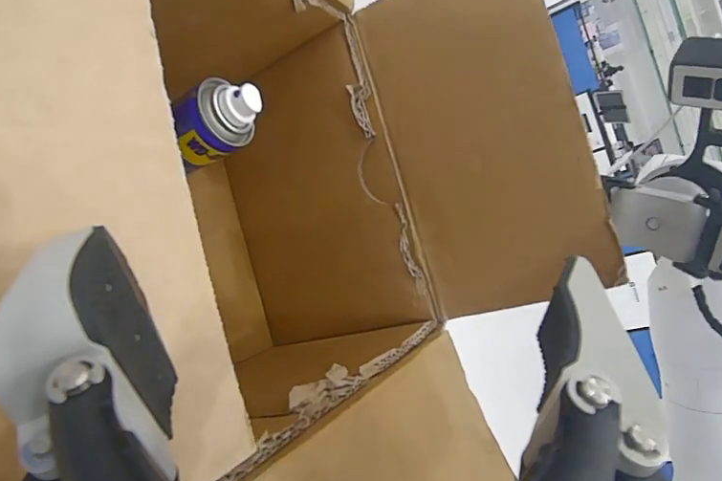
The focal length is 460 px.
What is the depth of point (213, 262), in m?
0.367
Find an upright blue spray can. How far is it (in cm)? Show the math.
Pixel: (214, 122)
Opposite edges: (201, 82), (233, 152)
Size in the image = √((233 − 201)² + (152 − 82)²) = 77 px
Real size ≈ 4.5 cm
Depth = focal length × real size ÷ size in the image = 460 × 4.5 ÷ 77 = 26.9 cm
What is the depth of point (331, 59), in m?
0.333
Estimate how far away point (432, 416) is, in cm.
26.6
